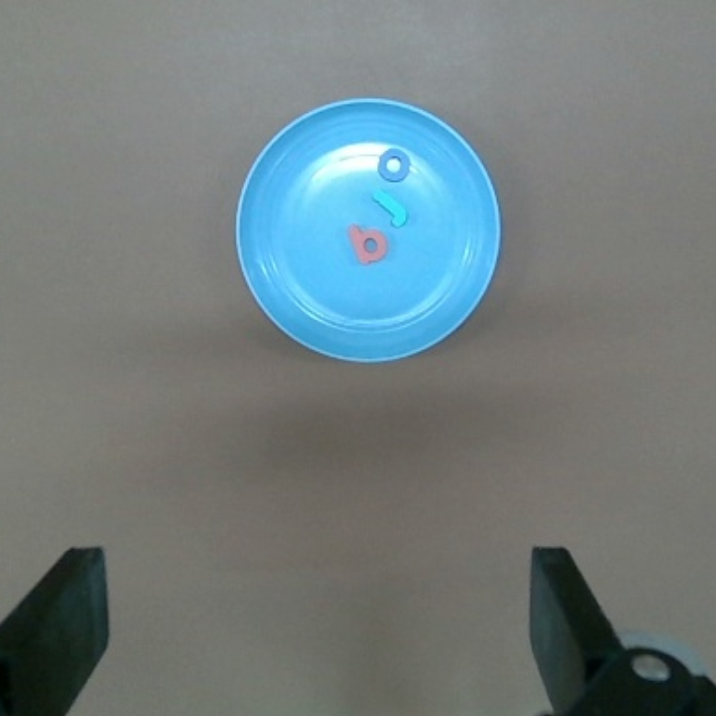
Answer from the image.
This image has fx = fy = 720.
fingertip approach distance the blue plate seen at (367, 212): 401 millimeters.
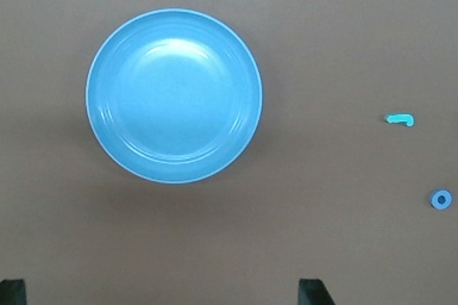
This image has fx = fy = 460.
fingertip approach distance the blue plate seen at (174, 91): 377 millimeters.
